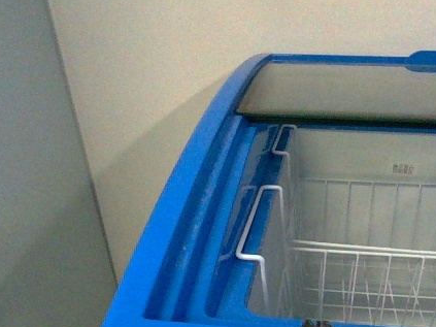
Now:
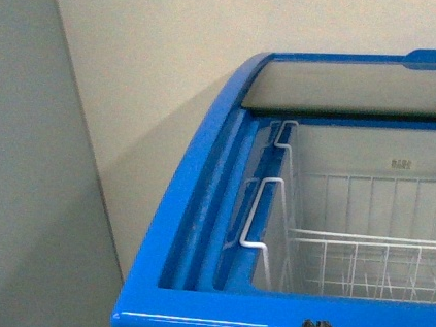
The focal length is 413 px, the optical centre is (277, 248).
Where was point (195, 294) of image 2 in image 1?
[184, 326]
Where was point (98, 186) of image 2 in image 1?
[91, 189]
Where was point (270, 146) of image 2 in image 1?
[268, 153]
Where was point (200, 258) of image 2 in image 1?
[191, 280]
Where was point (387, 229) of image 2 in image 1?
[387, 235]
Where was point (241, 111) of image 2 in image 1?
[237, 117]
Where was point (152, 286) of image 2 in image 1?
[137, 317]
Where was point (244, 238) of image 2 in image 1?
[241, 250]
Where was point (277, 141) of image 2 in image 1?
[275, 147]
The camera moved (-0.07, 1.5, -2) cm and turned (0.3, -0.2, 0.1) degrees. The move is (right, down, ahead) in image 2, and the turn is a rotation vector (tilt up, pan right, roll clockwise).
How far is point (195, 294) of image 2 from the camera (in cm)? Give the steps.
Same point in image 1: (184, 326)
Lens distortion: small
Corrected for the turn = (184, 326) rotated by (-0.3, 0.2, -0.1) degrees = (186, 328)
Disparity in y = 328 − 294 = 34 px
Pixels from centre = 328 − 248 = 80 px
Depth = (focal length × move down − pixels from centre × move ahead) ÷ disparity = (413 × 1.5 − 80 × (-2)) ÷ 34 = (619.5 − (-160)) ÷ 34 = 779.5 ÷ 34 = 22.9 cm
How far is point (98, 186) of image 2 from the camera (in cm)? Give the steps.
Same point in image 1: (91, 189)
Lens distortion: small
Corrected for the turn = (91, 189) rotated by (-0.3, 0.2, -0.1) degrees = (93, 192)
Disparity in y = 192 − 186 = 6 px, too small to triangulate
Estimated depth ≈ 83.8 cm
